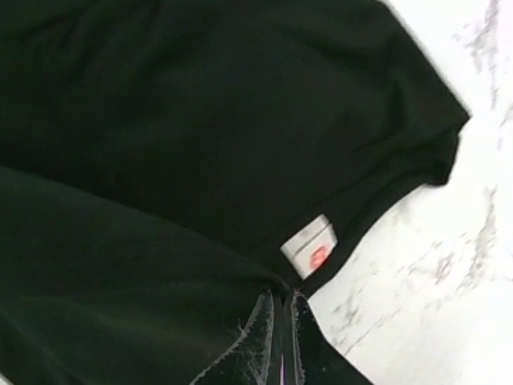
Query: Jaw opening for the neck label?
Result: 23 millimetres
Query: Tell me the actual length of the neck label.
Result: 32 millimetres
Query: How far away from the viewer does the neck label sit?
Result: 328 millimetres
